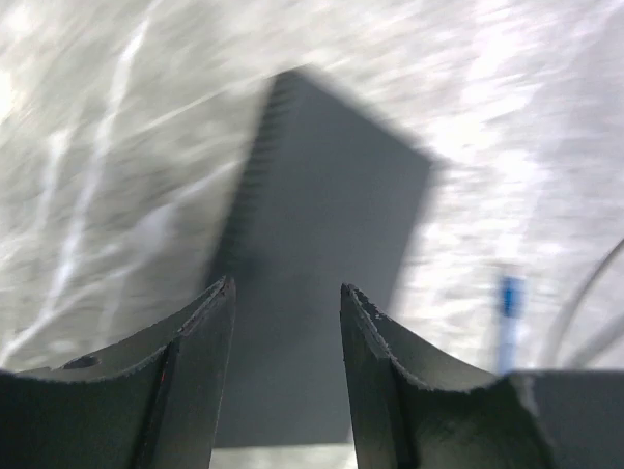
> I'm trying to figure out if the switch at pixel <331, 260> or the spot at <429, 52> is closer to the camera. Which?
The switch at pixel <331, 260>.
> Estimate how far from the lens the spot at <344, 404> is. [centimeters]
20.3 centimeters.
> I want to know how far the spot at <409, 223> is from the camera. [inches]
8.3 inches.
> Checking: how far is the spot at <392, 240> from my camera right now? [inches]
8.0 inches.
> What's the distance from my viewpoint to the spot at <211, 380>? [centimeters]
11.3 centimeters.
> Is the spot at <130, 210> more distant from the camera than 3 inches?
Yes.
